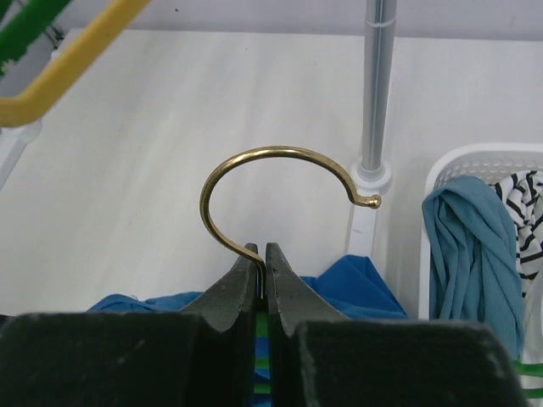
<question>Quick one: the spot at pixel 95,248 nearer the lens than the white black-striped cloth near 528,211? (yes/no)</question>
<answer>no</answer>
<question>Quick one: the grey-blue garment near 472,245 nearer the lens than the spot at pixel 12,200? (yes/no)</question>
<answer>yes</answer>
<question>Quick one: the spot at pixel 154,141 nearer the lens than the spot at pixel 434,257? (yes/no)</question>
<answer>no</answer>
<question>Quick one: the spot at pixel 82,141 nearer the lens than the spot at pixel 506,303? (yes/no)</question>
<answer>no</answer>
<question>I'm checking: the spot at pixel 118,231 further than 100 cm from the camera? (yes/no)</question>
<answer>no</answer>
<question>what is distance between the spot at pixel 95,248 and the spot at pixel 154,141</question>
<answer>20.1 cm</answer>
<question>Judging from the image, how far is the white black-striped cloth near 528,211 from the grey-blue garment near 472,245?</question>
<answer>8.9 cm</answer>
